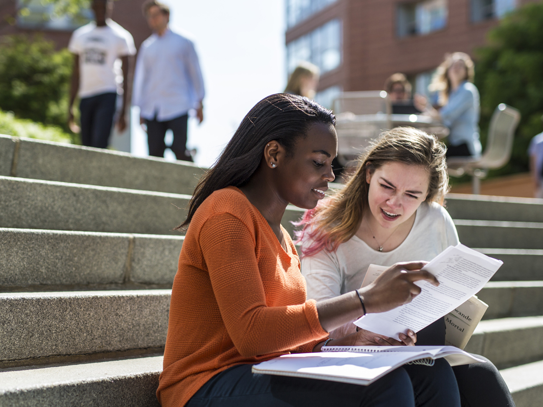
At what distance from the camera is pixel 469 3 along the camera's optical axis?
65.7ft

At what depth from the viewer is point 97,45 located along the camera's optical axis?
17.7ft

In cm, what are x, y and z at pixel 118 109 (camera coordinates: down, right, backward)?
(-97, -158, -578)

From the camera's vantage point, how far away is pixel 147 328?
2.53 meters

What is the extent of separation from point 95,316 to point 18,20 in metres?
20.0

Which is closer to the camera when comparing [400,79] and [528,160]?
[400,79]

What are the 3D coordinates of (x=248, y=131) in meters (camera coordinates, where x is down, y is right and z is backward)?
(-0.23, -0.07, -1.82)

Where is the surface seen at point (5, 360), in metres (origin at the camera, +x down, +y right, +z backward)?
(0.59, -1.00, -2.08)

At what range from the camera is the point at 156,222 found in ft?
11.4

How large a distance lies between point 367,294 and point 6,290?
1605 mm

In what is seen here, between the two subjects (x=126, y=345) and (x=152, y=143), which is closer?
(x=126, y=345)

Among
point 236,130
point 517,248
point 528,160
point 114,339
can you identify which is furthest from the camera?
point 528,160

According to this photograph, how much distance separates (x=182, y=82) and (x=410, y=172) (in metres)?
3.50

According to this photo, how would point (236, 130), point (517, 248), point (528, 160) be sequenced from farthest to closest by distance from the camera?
point (528, 160) → point (517, 248) → point (236, 130)

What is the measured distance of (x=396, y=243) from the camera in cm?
253

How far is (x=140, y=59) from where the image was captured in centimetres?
554

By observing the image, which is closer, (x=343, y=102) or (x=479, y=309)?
(x=479, y=309)

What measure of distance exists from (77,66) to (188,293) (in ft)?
14.8

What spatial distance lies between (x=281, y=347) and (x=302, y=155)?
594mm

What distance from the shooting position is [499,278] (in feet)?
14.9

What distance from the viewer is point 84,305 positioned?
2.31 metres

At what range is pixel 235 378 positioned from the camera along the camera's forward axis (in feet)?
5.28

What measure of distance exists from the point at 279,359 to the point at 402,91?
676 cm
